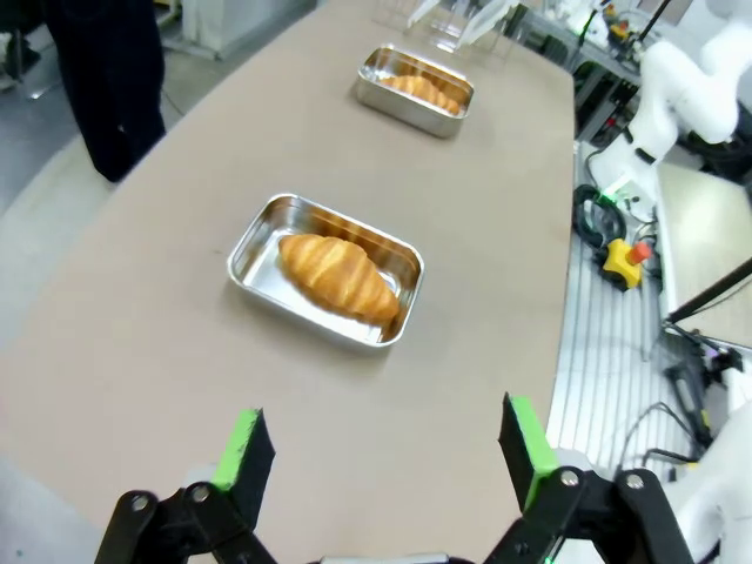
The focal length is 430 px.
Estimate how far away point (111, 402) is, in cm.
35.2
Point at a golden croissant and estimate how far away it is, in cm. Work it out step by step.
Location: (335, 273)
Edges: (281, 256), (394, 294)
Span in pixels = √((394 − 281)² + (294 − 256)²) = 119 px
Actual span ≈ 13.0 cm
Depth = focal length × actual span ÷ span in pixels = 430 × 13.0 ÷ 119 = 47.0 cm
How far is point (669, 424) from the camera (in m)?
0.68
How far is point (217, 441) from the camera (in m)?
0.37
